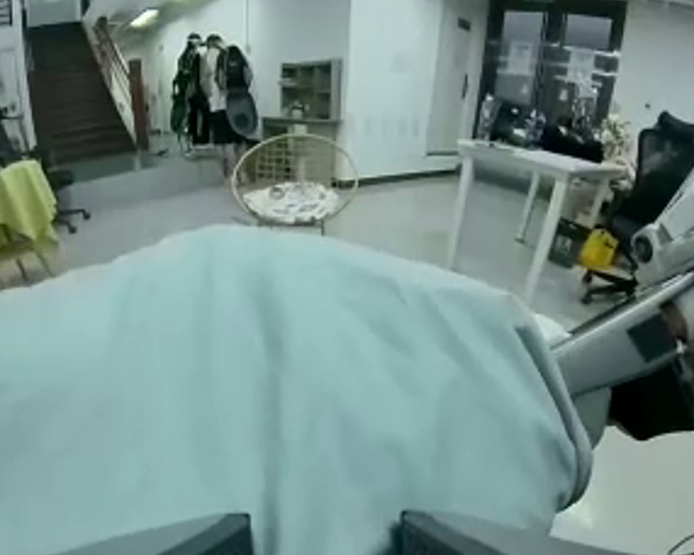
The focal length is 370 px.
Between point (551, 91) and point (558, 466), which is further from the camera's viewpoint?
point (551, 91)

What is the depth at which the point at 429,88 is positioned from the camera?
439.9 cm

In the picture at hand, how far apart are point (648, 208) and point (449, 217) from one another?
1647mm

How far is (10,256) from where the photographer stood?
60.79 inches

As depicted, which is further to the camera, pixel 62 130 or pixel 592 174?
pixel 62 130

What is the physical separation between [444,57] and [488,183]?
1.74 metres

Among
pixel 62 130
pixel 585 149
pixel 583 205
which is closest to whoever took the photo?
pixel 585 149

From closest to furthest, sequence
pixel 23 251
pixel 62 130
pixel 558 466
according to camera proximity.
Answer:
pixel 558 466 → pixel 23 251 → pixel 62 130

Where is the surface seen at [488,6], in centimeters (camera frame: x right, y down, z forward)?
(200.0, -392.1, 460.0)

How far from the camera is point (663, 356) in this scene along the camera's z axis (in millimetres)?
144

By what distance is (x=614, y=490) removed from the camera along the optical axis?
3.172 feet

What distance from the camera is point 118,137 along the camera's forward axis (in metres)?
4.94

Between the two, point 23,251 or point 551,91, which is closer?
point 23,251

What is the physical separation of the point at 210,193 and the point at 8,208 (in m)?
2.34

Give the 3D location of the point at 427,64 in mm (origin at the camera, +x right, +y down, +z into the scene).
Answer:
(973, -2605, 4216)

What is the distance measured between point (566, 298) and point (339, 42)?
3.13 metres

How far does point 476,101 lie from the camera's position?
5.17 metres

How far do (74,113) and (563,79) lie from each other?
6.94m

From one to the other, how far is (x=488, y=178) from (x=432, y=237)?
2.75 meters

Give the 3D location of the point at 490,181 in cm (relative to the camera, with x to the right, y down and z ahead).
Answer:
(197.0, -135.7, 492.1)

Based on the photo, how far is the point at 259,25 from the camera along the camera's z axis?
4119 mm

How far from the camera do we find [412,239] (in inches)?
106.29

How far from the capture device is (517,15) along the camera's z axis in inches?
175.61
